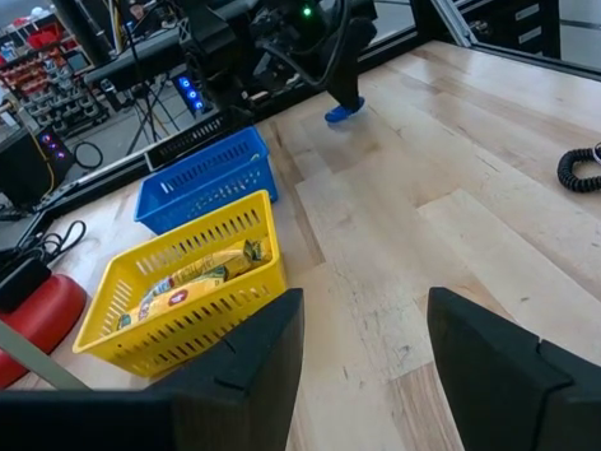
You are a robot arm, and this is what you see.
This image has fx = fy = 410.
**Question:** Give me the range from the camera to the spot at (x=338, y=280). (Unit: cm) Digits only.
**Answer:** 31.8

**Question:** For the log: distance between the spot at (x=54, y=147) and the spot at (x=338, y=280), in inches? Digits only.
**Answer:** 216.5

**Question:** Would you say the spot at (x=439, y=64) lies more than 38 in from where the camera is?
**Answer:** no

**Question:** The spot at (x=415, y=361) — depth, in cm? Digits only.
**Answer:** 23.4

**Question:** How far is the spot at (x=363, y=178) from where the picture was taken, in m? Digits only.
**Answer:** 0.422

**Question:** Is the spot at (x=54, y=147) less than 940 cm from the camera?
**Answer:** yes

